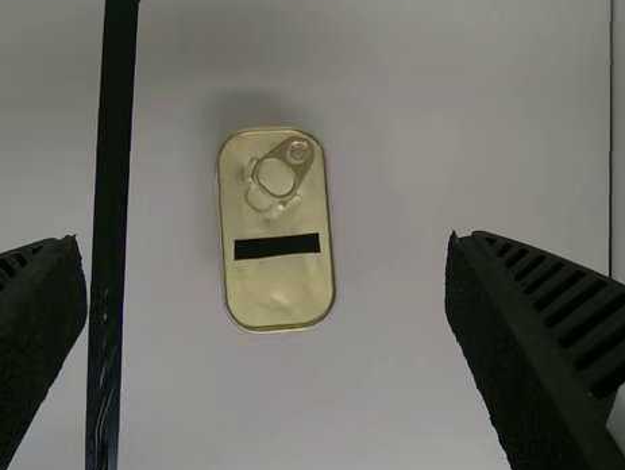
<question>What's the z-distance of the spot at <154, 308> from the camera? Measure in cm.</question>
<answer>29.9 cm.</answer>
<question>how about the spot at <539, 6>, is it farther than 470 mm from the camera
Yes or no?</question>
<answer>No.</answer>
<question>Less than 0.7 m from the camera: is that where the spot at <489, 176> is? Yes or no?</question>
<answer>Yes.</answer>
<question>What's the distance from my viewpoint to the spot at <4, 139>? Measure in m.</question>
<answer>0.287 m.</answer>
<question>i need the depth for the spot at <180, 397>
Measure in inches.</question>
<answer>11.8 in.</answer>
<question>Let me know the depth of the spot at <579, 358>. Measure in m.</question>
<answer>0.076 m.</answer>
